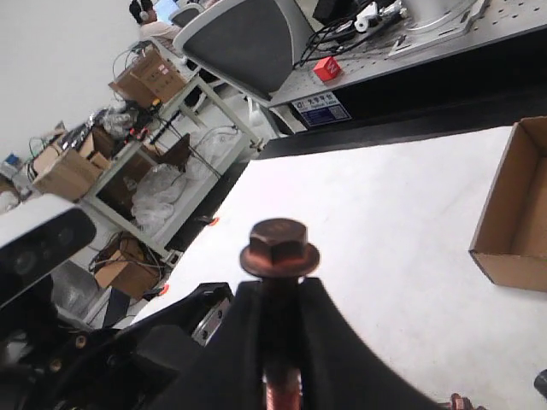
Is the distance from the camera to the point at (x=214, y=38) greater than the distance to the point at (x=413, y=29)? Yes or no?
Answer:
Yes.
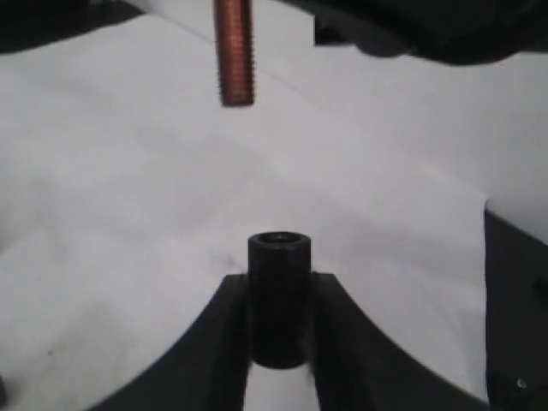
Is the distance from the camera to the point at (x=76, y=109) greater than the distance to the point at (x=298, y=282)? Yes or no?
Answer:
Yes.
